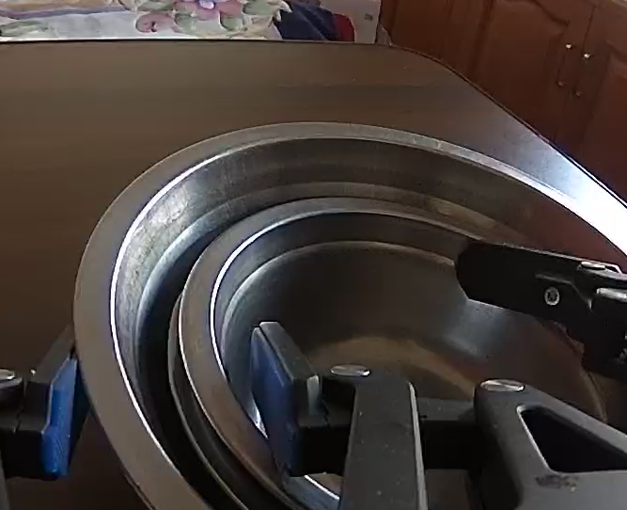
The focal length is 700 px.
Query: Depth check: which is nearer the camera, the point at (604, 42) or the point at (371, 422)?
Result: point at (371, 422)
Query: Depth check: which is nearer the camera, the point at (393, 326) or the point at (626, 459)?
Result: point at (626, 459)
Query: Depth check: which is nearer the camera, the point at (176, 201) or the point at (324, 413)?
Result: point at (324, 413)
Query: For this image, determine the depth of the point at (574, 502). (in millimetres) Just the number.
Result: 70
